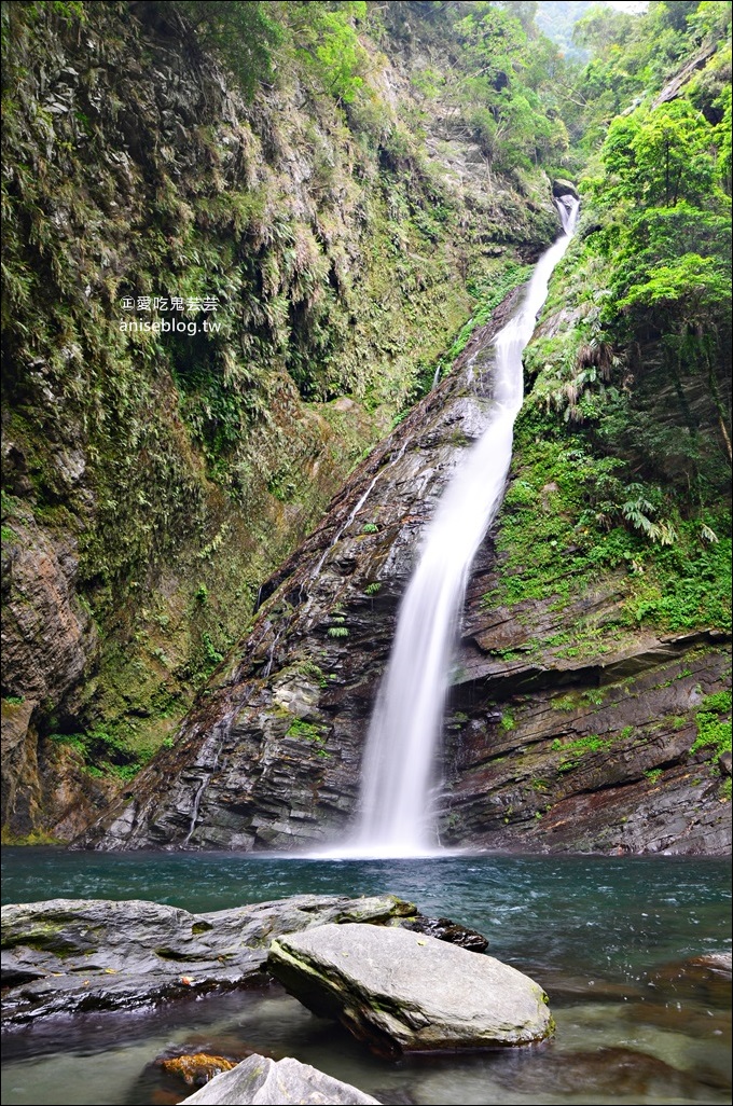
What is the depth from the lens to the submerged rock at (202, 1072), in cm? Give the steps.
Edge pixels: (160, 1068), (237, 1060)
Actual size parallel to the image plane ≈ 34.8 cm
Apparent size = √((237 − 160)² + (1068 − 1060)²) = 77 px
Focal length ≈ 670 px
Distance from the camera = focal length × actual size ÷ apparent size = 670 × 34.8 ÷ 77 = 302.8 cm
